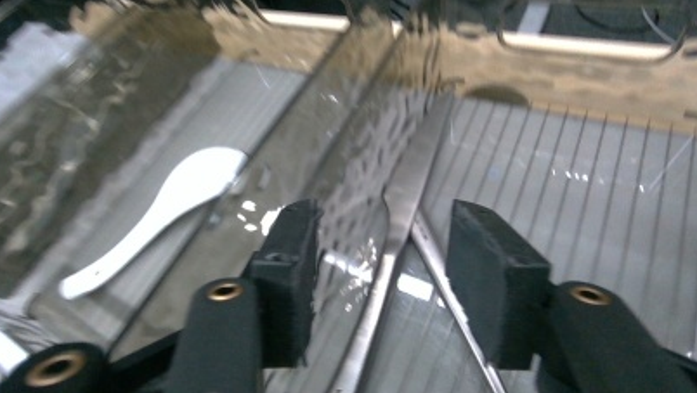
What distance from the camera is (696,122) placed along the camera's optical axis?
20.4cm

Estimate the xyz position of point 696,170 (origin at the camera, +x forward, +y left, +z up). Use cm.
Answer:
(19.0, -17.5, 1.3)

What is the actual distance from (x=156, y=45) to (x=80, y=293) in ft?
0.597

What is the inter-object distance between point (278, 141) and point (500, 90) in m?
0.156

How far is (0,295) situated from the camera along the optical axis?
24.3 centimetres

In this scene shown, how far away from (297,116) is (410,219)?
0.082m

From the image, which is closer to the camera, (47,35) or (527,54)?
(527,54)

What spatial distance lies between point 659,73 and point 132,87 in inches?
12.97

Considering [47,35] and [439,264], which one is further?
[47,35]

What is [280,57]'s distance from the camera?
31.3cm

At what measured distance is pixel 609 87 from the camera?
0.703 ft

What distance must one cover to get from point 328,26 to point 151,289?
22.0 cm

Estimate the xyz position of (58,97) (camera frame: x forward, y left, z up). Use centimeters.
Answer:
(23.5, 18.2, 6.2)

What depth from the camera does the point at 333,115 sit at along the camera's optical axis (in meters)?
0.201

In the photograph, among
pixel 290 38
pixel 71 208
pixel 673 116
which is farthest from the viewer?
pixel 290 38

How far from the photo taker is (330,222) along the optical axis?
0.565 ft

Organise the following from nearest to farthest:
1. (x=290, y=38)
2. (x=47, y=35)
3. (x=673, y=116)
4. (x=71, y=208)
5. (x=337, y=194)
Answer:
(x=337, y=194), (x=673, y=116), (x=71, y=208), (x=290, y=38), (x=47, y=35)

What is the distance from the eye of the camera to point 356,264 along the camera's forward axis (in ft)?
0.654

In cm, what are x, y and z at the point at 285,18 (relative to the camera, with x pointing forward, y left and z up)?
(28.7, 4.8, 13.6)

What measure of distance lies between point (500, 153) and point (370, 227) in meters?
0.087

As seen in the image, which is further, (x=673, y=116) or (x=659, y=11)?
(x=673, y=116)

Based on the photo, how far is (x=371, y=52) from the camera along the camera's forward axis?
0.216 metres

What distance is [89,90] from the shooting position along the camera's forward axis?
248 millimetres
